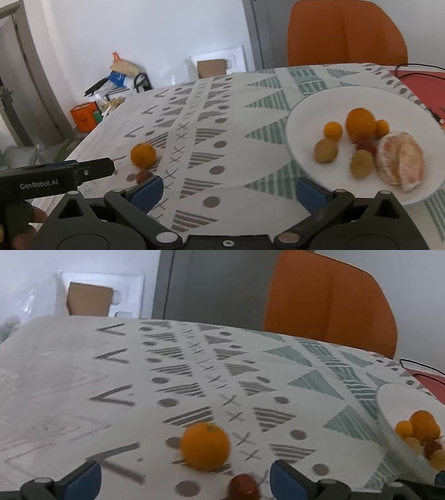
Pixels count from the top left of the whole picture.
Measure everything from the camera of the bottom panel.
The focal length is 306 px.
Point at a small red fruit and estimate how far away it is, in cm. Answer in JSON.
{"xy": [243, 490], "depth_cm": 20.1}
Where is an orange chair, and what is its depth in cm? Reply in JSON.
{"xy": [330, 307], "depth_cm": 78.8}
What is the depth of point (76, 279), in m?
1.488
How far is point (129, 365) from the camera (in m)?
0.343
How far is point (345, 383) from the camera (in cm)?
40.1
